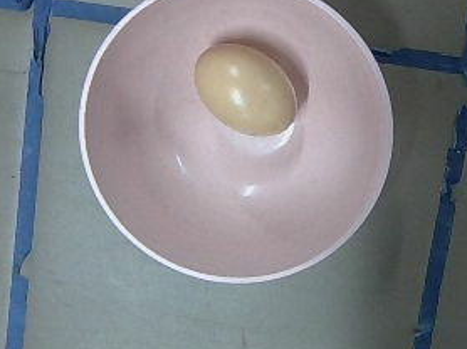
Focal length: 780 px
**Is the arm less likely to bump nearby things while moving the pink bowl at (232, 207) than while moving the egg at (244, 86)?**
No.

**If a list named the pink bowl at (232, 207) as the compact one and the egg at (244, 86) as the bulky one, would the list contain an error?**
Yes.

